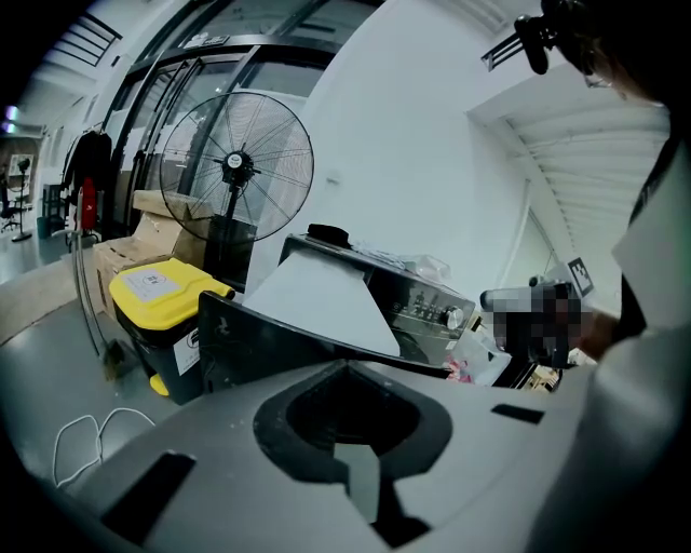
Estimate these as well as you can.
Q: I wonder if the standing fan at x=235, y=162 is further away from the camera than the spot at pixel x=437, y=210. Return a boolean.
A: False
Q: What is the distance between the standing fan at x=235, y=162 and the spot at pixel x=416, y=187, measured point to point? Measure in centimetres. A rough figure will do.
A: ~114 centimetres
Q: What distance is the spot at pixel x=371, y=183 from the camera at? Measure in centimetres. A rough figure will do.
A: ~102 centimetres
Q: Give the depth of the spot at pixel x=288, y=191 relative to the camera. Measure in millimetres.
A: ~813 millimetres
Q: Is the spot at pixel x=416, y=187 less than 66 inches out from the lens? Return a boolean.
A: True
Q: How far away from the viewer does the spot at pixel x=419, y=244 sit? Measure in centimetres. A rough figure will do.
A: ~118 centimetres
